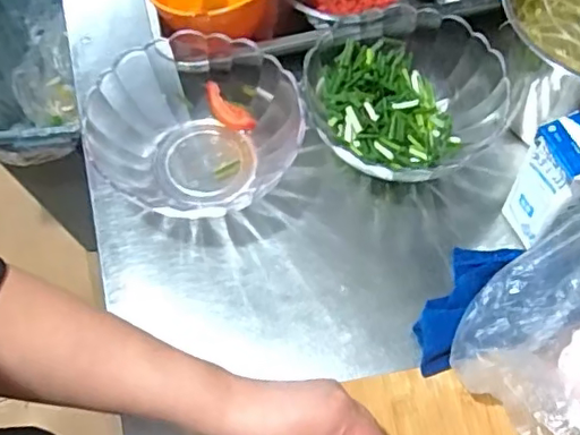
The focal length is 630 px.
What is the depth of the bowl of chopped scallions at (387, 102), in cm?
62.8
